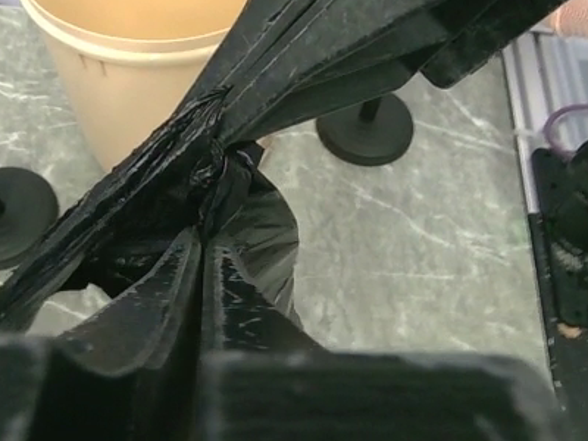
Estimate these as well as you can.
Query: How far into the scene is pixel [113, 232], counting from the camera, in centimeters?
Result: Roughly 13.5 cm.
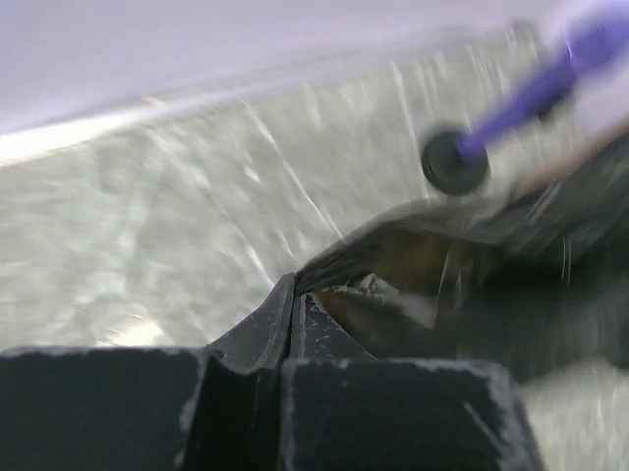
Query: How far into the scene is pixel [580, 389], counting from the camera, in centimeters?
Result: Roughly 56.3 cm.
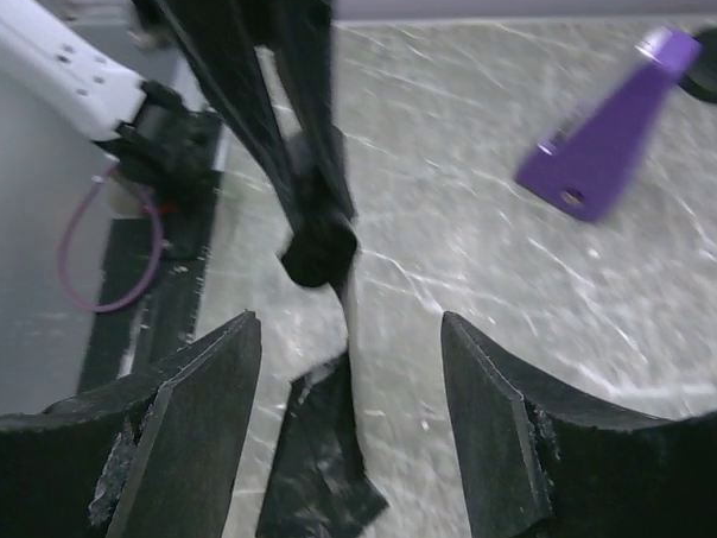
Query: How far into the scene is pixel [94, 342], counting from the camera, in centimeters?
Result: Roughly 52.3 cm.
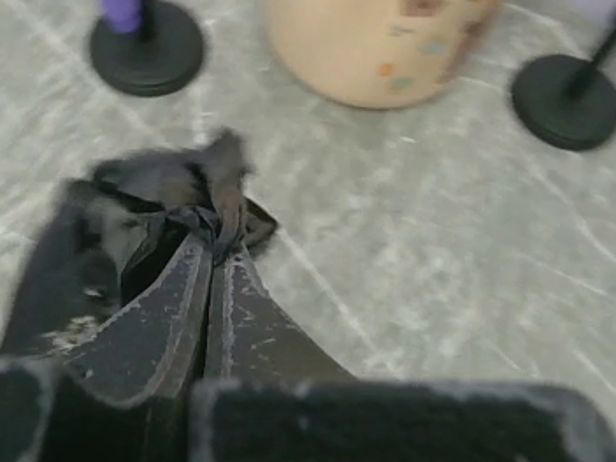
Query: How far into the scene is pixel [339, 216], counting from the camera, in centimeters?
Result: Roughly 58.1 cm.
